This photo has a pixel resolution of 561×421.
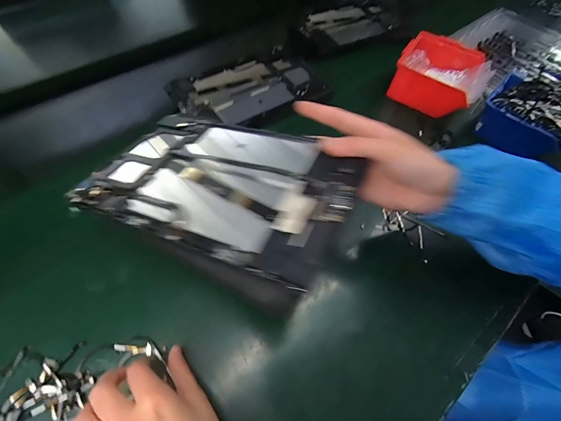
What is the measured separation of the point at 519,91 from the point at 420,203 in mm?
388

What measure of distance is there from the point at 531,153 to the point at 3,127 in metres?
1.185

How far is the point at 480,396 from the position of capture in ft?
1.014

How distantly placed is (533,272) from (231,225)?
0.298 meters

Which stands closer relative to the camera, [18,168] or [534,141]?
[534,141]

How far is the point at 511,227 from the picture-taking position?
0.226 meters

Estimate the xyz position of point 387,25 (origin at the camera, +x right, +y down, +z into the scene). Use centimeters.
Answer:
(22.9, -39.5, 58.3)

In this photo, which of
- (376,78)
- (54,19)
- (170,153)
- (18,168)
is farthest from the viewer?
(18,168)

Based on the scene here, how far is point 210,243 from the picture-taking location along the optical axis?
0.655 feet

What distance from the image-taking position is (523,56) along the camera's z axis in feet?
1.664

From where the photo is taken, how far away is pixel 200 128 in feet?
1.002

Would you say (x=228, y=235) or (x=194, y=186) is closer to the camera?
(x=228, y=235)

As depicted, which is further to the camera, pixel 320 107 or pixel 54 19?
pixel 54 19

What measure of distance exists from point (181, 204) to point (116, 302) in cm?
16.2

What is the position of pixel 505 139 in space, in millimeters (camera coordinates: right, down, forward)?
(371, -117, 450)

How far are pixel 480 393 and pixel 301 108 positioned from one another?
1.230 ft

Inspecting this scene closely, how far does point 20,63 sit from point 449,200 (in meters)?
0.954

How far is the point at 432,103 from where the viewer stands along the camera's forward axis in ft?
1.484

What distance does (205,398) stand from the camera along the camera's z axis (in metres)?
0.235

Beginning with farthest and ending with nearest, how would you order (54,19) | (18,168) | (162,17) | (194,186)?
1. (162,17)
2. (18,168)
3. (54,19)
4. (194,186)

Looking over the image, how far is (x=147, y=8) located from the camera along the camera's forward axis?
106.0 centimetres

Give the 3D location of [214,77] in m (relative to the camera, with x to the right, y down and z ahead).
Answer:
(-0.115, -0.232, 0.479)

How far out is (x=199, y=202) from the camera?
0.756ft
